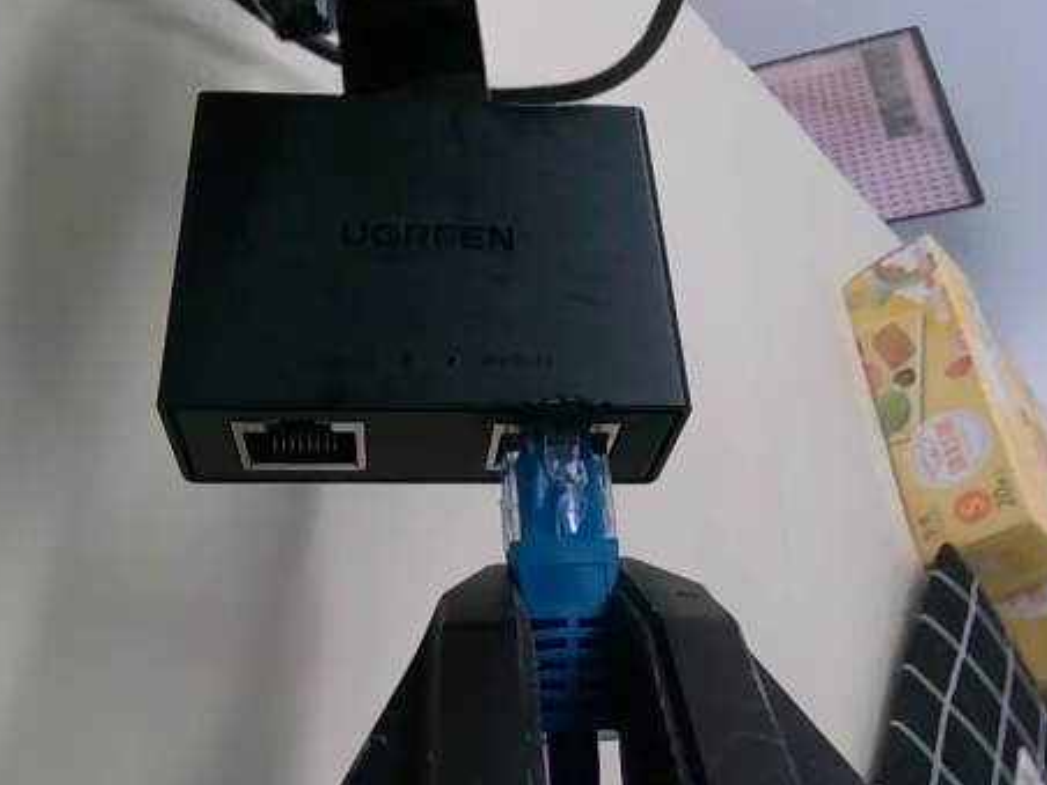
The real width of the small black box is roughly 6.0 centimeters.
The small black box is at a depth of 11.1 centimeters.
